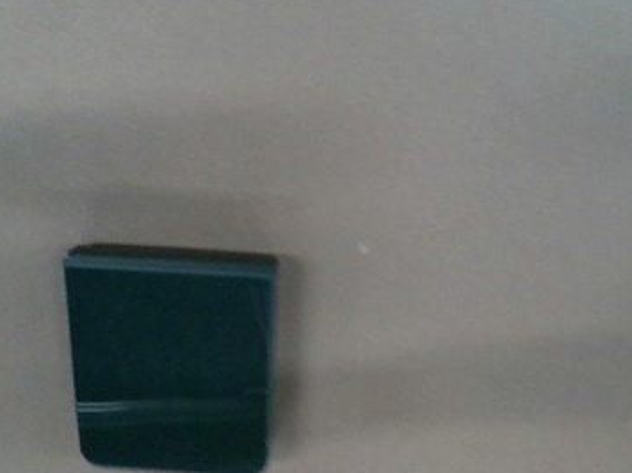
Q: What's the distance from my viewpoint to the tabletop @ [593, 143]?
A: The depth is 8.7 in.
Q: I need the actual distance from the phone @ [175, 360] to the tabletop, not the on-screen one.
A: The distance is about 6.1 in.
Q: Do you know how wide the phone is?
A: It's about 2.8 in across.
